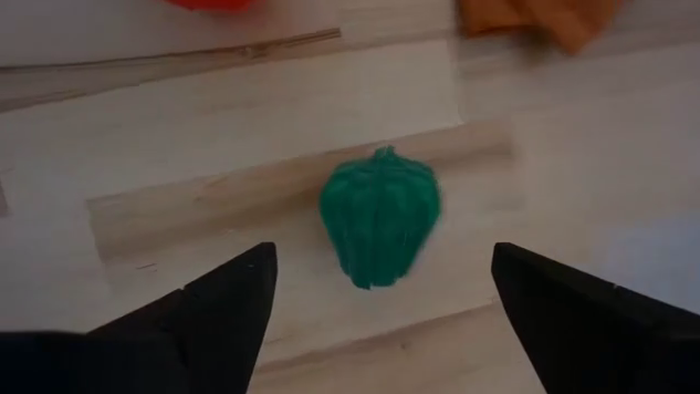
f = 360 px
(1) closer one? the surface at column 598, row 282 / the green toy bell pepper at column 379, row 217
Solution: surface at column 598, row 282
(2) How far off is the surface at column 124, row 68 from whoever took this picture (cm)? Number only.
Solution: 15.5
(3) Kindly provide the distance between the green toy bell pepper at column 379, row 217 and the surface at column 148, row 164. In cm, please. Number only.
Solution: 10.7
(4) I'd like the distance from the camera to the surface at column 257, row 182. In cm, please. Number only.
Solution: 16.6
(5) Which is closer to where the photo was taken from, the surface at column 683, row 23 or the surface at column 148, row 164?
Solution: surface at column 148, row 164
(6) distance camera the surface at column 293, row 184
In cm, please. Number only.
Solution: 16.8
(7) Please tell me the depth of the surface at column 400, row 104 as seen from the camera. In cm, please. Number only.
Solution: 17.1
